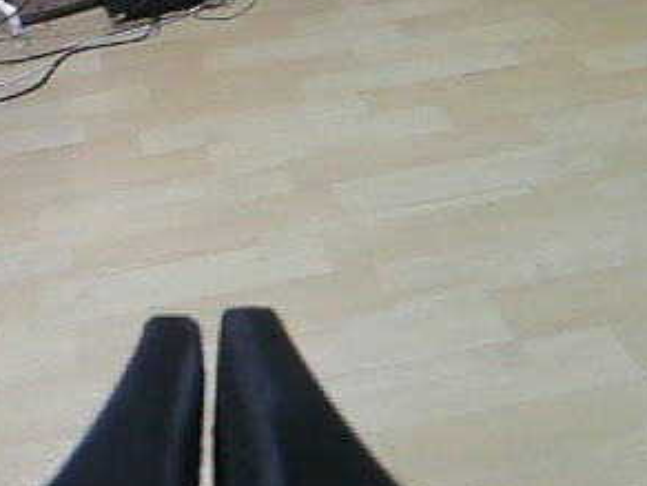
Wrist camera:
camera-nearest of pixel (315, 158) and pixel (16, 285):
pixel (16, 285)
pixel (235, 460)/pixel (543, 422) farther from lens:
pixel (543, 422)
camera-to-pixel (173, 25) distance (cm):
279
